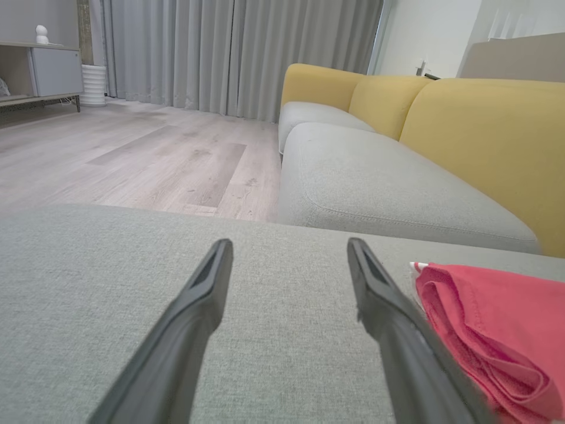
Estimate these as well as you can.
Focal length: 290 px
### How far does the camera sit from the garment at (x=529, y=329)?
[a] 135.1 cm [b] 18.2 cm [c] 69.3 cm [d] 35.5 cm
[b] 18.2 cm

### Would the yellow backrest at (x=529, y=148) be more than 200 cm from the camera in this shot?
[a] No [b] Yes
[a] No

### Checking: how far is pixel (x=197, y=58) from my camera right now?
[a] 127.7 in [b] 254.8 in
[a] 127.7 in

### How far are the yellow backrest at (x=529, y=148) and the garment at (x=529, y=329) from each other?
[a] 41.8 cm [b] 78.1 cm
[b] 78.1 cm

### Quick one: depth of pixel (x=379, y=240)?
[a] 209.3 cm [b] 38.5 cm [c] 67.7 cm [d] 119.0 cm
[b] 38.5 cm

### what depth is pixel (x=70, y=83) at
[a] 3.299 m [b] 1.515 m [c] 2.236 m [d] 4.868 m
[c] 2.236 m

